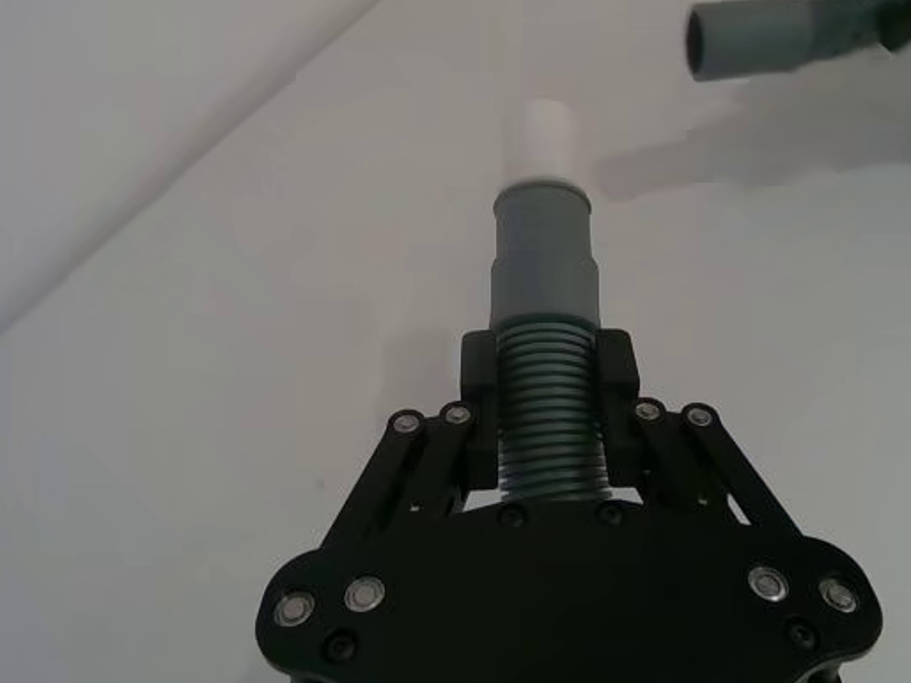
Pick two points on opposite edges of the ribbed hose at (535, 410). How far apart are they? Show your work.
Physical size: about 2.0 cm
Edge pixels: (501, 411), (595, 410)
Apparent size = sqrt((595 - 501)^2 + (411 - 410)^2) = 94 px
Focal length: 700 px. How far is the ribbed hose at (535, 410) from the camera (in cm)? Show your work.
Distance = focal length * physical size / apparent size = 700 * 2.0 / 94 = 14.9 cm
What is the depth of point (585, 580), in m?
0.095
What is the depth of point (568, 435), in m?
0.144
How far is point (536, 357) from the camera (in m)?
0.150
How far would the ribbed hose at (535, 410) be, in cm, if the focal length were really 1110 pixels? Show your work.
Distance = focal length * physical size / apparent size = 1110 * 2.0 / 94 = 23.6 cm
